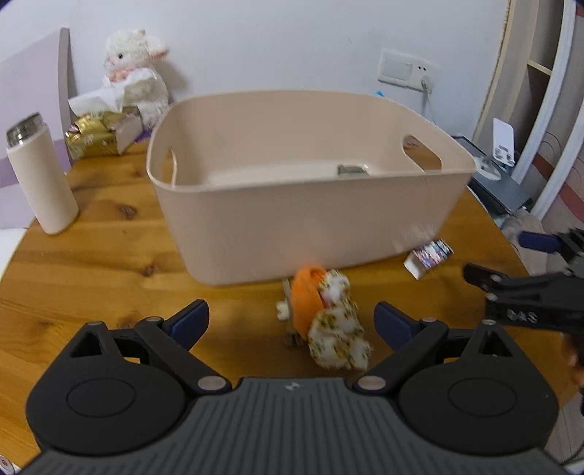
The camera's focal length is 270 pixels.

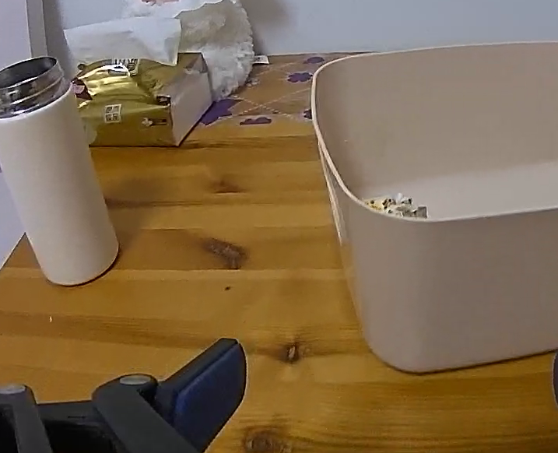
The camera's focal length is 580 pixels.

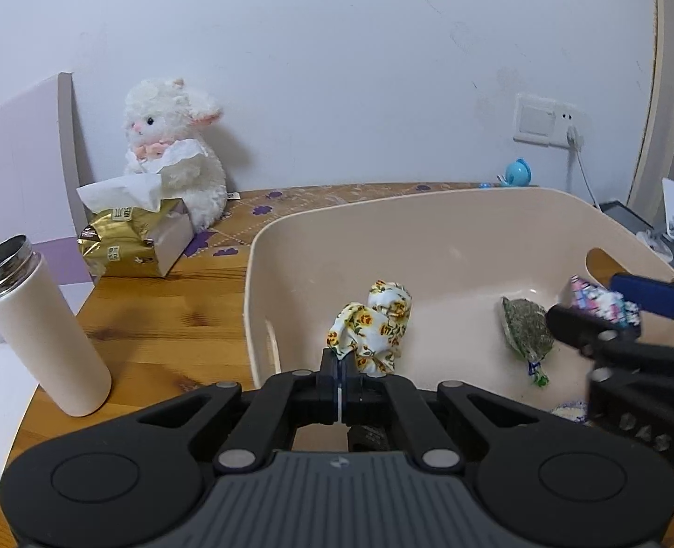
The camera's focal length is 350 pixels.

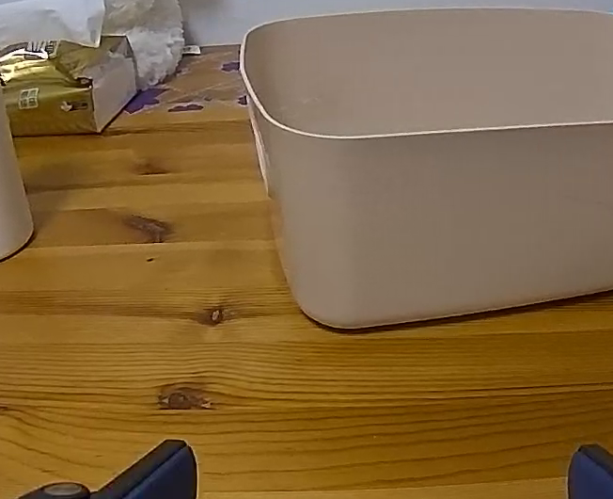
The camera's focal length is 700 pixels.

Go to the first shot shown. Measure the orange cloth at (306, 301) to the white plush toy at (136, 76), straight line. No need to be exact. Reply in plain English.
Straight line: 51cm.

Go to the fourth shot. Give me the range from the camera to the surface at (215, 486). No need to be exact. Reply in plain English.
Estimated at 28cm.

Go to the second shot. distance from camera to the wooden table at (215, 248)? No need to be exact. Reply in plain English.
42cm or so.

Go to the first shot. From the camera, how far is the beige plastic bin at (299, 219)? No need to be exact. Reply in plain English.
It's about 18cm away.

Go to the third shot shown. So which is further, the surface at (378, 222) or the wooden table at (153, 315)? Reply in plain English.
The wooden table at (153, 315) is farther.

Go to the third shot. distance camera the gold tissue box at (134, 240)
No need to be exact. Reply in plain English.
Somewhere near 36cm.

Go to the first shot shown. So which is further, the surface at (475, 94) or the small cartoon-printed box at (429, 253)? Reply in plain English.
The surface at (475, 94) is the more distant one.

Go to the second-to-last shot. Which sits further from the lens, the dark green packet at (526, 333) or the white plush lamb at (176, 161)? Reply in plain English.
The farther one is the white plush lamb.

